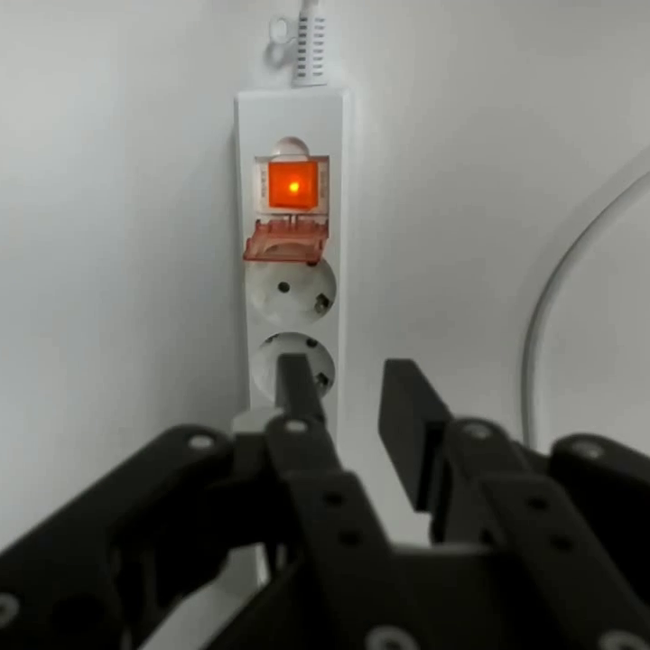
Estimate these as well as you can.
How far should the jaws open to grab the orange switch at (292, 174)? 2.0 cm or so.
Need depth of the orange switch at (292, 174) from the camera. It's 28.0 cm away.
